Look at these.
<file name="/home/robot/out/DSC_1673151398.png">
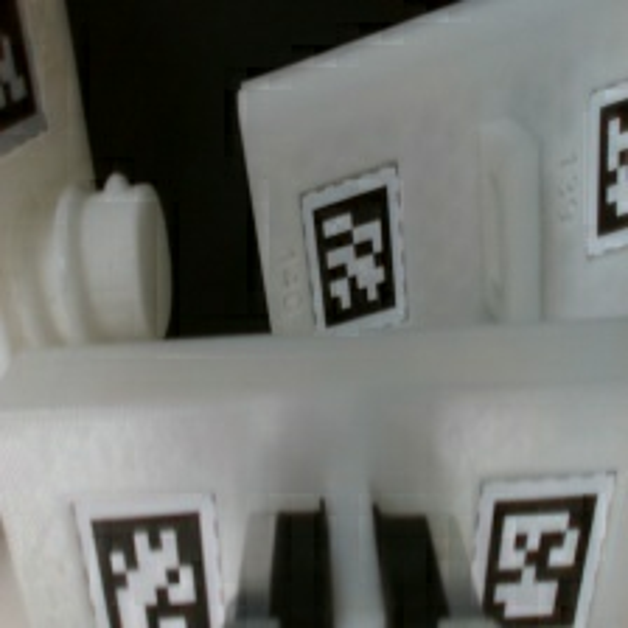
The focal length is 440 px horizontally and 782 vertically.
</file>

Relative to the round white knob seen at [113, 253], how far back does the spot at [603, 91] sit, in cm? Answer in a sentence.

Depth-wise, the spot at [603, 91] exceeds the round white knob seen at [113, 253] by 2.1 centimeters.

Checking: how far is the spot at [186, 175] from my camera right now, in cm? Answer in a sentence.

The estimated depth of the spot at [186, 175] from the camera is 12.5 centimeters.

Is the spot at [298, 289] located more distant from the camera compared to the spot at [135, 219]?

yep

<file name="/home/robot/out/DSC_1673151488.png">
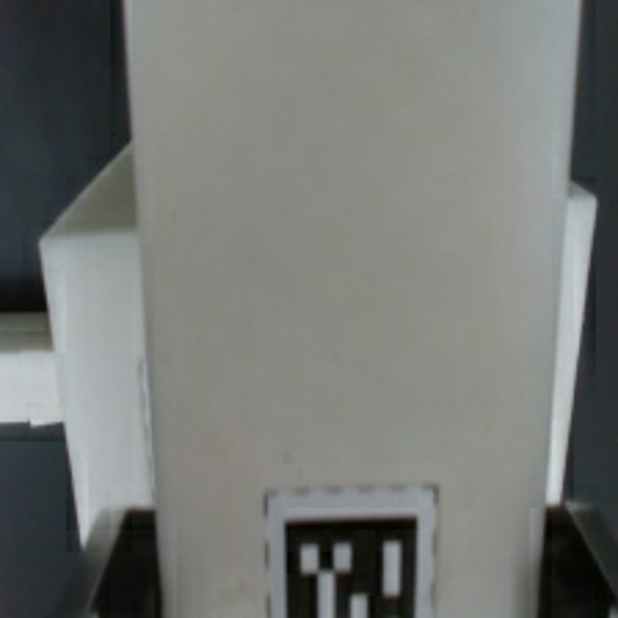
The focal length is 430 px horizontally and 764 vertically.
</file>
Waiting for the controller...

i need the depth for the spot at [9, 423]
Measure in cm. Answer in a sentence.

The range from the camera to the spot at [9, 423] is 23.8 centimeters.

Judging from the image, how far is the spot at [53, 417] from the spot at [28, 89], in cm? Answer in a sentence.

Measured in 3D, the distance from the spot at [53, 417] to the spot at [28, 89] is 9.4 centimeters.

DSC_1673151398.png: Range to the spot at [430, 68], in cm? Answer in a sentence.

The estimated depth of the spot at [430, 68] from the camera is 11.0 centimeters.

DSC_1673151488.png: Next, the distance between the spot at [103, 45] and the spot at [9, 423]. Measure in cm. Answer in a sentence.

From the spot at [103, 45] to the spot at [9, 423] it is 12.9 centimeters.

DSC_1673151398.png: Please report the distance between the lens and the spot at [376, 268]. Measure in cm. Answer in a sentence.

The camera depth at the spot at [376, 268] is 12.0 centimeters.

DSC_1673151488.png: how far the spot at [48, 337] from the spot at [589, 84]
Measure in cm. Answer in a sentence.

A straight line from the spot at [48, 337] to the spot at [589, 84] would be 28.9 centimeters long.

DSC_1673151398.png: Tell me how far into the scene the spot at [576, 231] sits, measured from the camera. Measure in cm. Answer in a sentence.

The camera sees the spot at [576, 231] at a depth of 11.9 centimeters.

